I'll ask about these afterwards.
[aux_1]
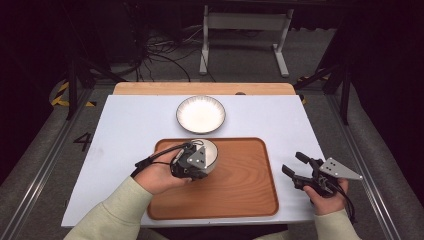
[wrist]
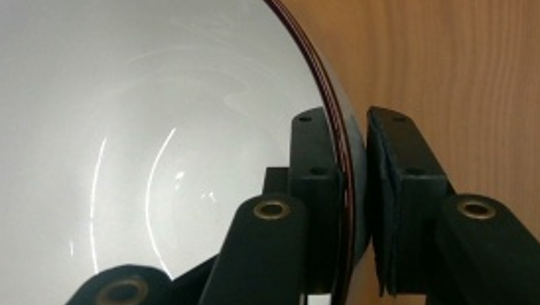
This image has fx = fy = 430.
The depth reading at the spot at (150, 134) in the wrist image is 16.9 cm.
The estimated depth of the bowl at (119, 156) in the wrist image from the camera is 17.3 cm.
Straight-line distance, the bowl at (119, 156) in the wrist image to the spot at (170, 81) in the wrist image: 3.7 cm.
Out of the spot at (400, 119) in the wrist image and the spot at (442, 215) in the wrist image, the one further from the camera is the spot at (400, 119) in the wrist image.
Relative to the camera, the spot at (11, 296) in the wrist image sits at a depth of 15.3 cm.
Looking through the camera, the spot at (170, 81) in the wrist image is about 16.0 cm away.
